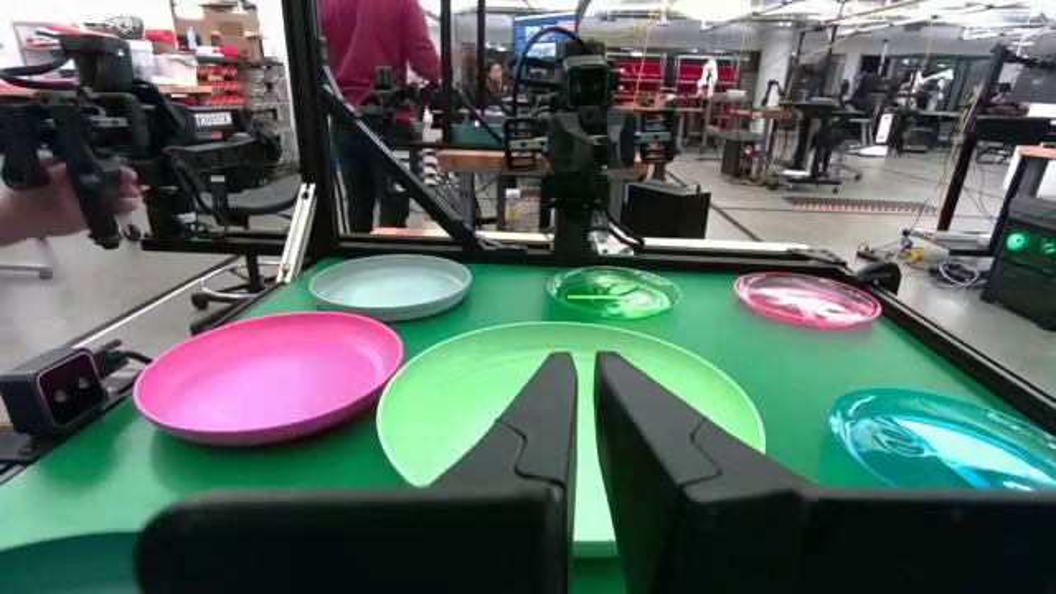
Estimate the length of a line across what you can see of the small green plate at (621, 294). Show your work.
Real span ≈ 15.5 cm
Edge pixels: (551, 293), (680, 293)
Span in the image = 680 - 551 = 129 px
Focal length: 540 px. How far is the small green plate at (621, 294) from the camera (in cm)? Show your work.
Depth = focal length * real span / span in the image = 540 * 15.5 / 129 = 64.9 cm
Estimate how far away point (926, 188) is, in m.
4.901
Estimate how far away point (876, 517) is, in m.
0.034
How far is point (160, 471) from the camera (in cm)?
34.1
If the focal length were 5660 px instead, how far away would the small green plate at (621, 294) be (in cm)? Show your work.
Depth = focal length * real span / span in the image = 5660 * 15.5 / 129 = 680.1 cm
